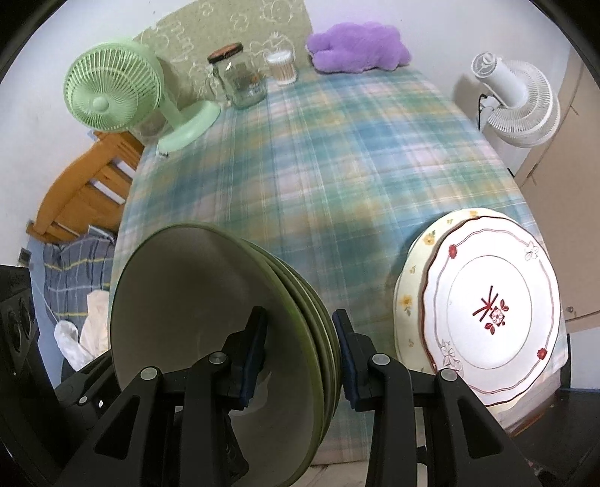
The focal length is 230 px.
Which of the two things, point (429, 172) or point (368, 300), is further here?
point (429, 172)

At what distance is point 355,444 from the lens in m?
0.173

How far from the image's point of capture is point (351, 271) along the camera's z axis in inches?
9.47

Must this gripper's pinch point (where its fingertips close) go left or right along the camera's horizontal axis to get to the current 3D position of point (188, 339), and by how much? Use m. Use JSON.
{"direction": "left", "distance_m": 0.073}

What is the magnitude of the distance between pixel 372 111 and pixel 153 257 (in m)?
0.382

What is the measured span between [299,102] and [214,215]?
268 mm

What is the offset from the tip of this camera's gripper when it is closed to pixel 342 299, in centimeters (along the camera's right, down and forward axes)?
(4.4, 0.8, 10.3)

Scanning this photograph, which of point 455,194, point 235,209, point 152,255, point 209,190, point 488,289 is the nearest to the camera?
point 152,255

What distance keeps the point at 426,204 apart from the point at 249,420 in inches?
10.95

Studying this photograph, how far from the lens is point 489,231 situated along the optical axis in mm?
168

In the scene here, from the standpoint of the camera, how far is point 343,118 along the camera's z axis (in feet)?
1.065

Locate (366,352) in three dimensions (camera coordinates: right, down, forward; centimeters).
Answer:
(2.6, 3.7, 8.1)

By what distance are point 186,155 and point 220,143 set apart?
0.082 metres

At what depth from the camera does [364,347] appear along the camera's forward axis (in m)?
0.084

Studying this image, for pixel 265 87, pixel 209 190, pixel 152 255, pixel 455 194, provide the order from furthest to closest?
1. pixel 265 87
2. pixel 209 190
3. pixel 455 194
4. pixel 152 255

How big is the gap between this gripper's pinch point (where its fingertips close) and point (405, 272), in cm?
11.1

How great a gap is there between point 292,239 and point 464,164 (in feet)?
0.884

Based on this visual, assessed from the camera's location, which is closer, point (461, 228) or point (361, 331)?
point (461, 228)

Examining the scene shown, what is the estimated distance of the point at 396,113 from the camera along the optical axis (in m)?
0.307

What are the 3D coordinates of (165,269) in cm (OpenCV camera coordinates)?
(-7.4, 0.7, 11.4)

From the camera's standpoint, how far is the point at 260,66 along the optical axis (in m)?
0.413

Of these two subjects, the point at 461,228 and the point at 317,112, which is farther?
the point at 317,112

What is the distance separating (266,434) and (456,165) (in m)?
0.364

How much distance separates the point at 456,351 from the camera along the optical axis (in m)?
0.160

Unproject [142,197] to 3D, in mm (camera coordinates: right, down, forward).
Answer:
(-321, -120, 384)

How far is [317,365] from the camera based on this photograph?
0.214ft

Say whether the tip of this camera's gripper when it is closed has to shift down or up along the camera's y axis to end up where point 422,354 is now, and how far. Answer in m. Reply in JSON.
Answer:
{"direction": "down", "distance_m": 0.044}
